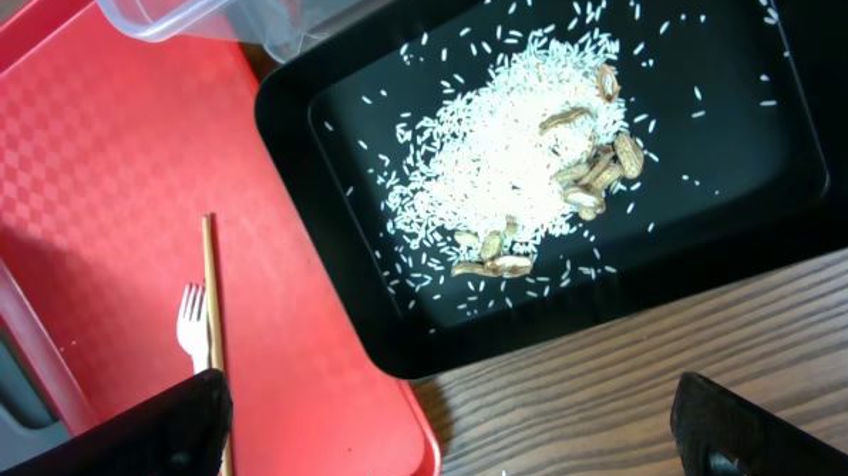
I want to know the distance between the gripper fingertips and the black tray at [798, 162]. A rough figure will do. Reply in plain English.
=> Straight-line range from the fingertips to the black tray at [798, 162]: 23 centimetres.
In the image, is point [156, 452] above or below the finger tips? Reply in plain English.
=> In the image, point [156, 452] is below the finger tips.
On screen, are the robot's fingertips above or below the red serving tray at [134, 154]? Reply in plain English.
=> The robot's fingertips appear below the red serving tray at [134, 154] in the shot.
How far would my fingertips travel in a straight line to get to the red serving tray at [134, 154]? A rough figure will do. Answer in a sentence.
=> The red serving tray at [134, 154] sits 32 centimetres from the gripper's fingertips.
